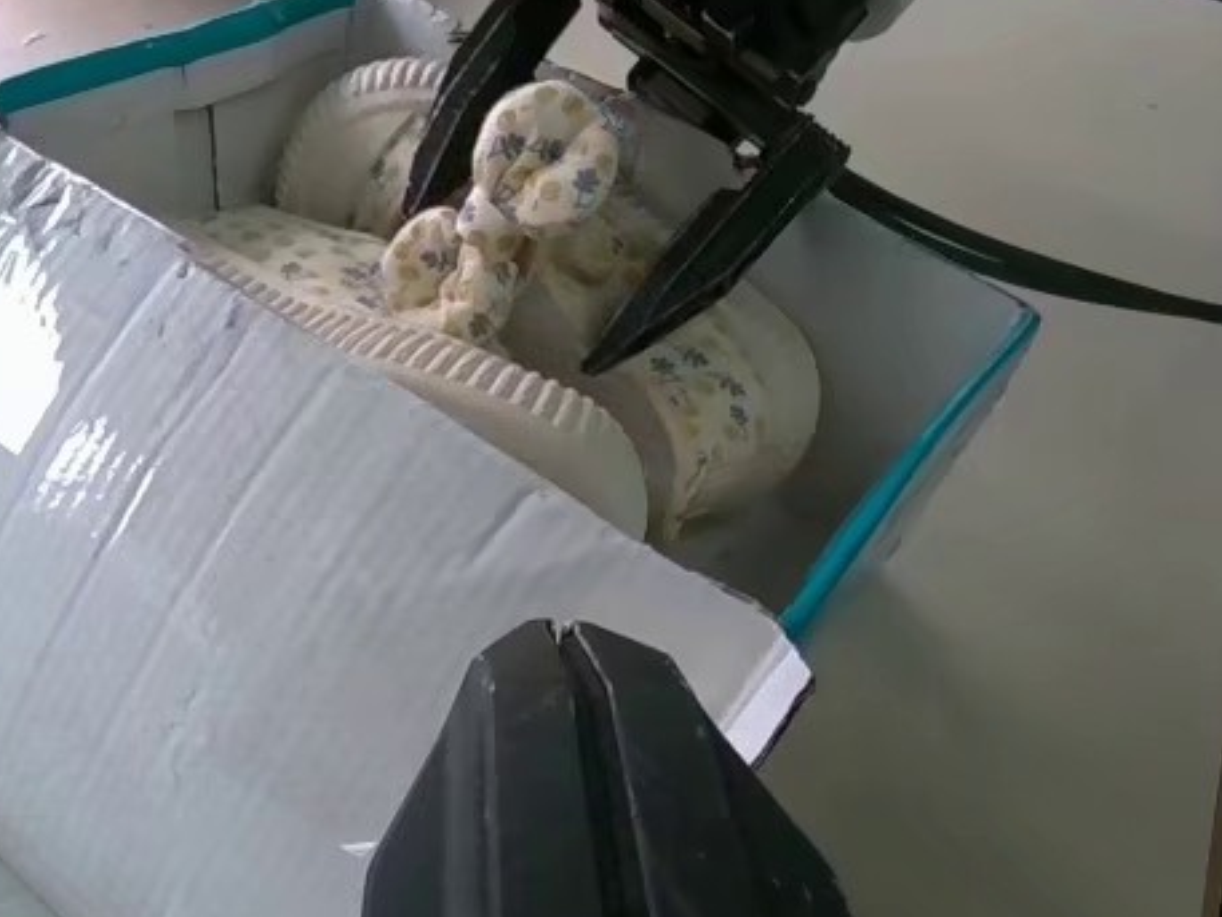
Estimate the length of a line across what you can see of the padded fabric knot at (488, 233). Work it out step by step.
True span ≈ 6.0 cm
Endpoints: (421, 321), (592, 99)
Apparent span = √((592 - 421)² + (321 - 99)²) = 280 px
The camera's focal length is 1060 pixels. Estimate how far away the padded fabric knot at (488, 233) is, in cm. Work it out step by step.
Depth = focal length × true span / apparent span = 1060 × 6.0 / 280 = 22.7 cm
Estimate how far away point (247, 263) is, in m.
0.250
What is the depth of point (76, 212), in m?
0.211
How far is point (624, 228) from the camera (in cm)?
24.5
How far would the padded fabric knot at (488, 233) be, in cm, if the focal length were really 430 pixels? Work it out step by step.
Depth = focal length × true span / apparent span = 430 × 6.0 / 280 = 9.2 cm
